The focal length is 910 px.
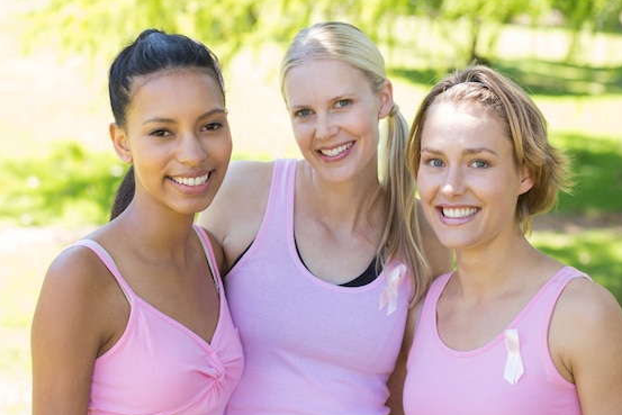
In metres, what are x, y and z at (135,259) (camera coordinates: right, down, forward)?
(-0.52, 0.15, 2.67)

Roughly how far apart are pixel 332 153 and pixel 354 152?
0.27 ft

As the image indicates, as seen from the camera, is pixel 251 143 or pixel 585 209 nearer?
pixel 585 209

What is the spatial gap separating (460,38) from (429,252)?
841 centimetres

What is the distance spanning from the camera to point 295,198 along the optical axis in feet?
10.8

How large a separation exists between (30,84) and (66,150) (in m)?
3.81

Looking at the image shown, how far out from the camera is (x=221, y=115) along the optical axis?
9.05 ft

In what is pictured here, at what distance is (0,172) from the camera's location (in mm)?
11237

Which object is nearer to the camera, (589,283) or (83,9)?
(589,283)

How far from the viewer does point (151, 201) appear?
2765 mm

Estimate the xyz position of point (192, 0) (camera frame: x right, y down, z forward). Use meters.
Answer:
(-0.92, -1.62, 7.08)

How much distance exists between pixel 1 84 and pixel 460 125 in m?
13.6

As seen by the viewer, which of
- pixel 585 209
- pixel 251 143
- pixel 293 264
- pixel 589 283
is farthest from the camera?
pixel 251 143

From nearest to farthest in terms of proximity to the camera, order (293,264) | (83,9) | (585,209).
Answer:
(293,264)
(83,9)
(585,209)

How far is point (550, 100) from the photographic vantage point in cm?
1997

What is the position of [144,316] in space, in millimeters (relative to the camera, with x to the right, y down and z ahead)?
(-472, 309, 2571)

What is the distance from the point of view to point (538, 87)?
69.8 feet

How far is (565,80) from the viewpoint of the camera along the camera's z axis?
75.3 feet

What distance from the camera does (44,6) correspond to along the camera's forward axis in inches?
303

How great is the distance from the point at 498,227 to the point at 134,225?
111 centimetres

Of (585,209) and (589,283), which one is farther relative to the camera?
(585,209)

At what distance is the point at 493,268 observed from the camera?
2831 mm

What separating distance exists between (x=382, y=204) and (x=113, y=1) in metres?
4.13
